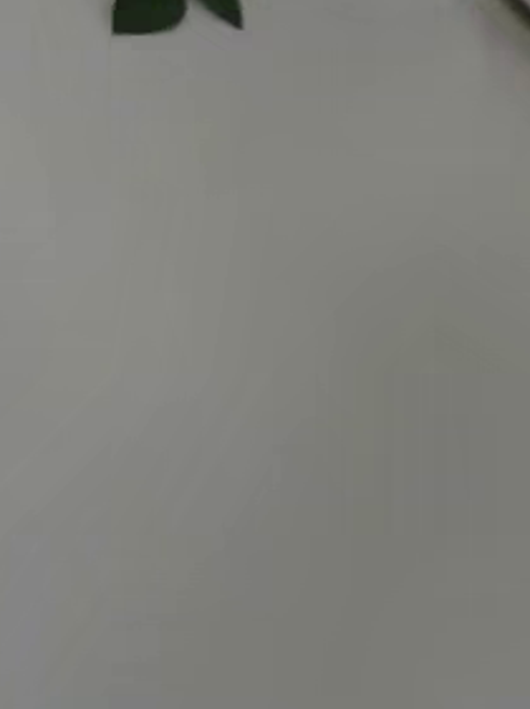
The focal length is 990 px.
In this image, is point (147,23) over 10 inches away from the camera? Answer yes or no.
Yes.
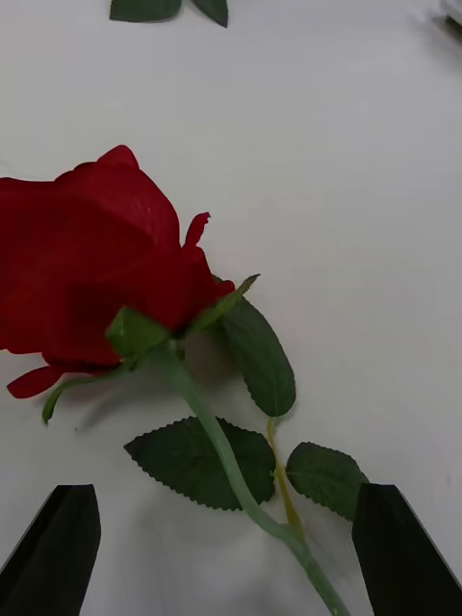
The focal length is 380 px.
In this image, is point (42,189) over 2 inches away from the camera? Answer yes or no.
Yes.
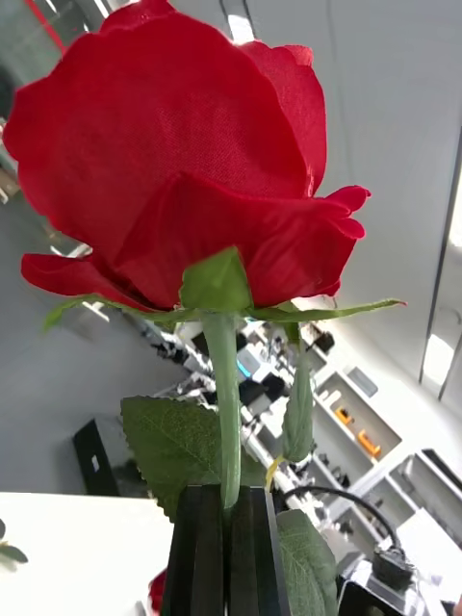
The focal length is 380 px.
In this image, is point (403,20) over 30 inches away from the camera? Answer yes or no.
Yes.
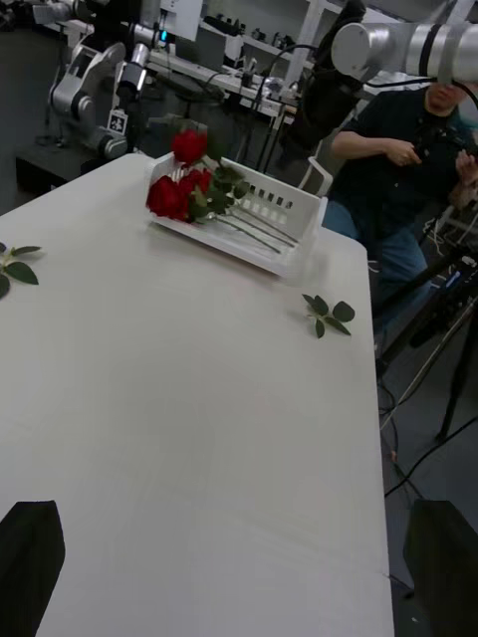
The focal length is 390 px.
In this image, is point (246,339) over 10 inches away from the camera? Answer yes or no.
Yes.
